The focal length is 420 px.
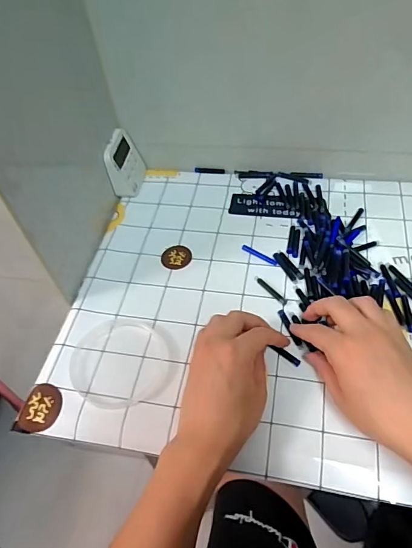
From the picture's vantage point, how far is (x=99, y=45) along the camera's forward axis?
0.537 meters

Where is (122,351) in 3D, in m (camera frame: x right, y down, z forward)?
(-0.094, 0.087, 0.464)

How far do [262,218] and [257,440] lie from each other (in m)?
0.301

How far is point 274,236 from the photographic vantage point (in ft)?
1.819

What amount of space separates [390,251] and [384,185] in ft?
0.418

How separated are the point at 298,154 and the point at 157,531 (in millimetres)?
503

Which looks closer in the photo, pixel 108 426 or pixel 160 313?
pixel 108 426

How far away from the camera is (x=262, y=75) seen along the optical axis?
55.3 cm

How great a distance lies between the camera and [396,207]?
568 mm

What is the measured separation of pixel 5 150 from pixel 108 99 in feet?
0.523

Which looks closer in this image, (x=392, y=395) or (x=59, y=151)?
(x=392, y=395)

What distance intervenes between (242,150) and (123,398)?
15.47 inches

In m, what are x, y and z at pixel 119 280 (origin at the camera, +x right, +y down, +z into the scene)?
(-0.111, 0.008, 0.531)

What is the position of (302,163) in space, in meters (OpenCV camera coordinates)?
(0.143, -0.164, 0.615)

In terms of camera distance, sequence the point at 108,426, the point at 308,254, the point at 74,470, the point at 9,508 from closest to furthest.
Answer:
the point at 108,426, the point at 308,254, the point at 9,508, the point at 74,470

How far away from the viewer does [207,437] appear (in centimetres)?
34.7

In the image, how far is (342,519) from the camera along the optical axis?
0.919 metres

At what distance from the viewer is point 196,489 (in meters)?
0.330

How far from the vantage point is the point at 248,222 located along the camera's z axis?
1.898 feet

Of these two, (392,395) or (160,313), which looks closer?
(392,395)

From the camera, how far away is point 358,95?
545mm

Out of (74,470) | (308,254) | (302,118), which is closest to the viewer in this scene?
(308,254)

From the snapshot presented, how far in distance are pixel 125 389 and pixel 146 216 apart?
26.4 centimetres
